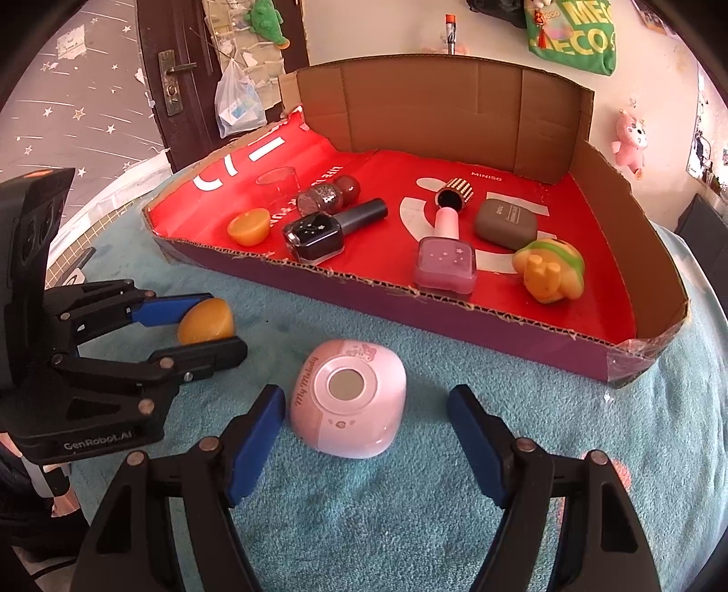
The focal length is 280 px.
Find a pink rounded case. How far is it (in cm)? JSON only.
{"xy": [349, 404], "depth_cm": 9.9}
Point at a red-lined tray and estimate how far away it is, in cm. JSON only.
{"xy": [501, 319], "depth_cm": 9.6}
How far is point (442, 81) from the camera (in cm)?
21.5
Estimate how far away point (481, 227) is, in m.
0.18
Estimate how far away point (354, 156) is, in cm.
32.1
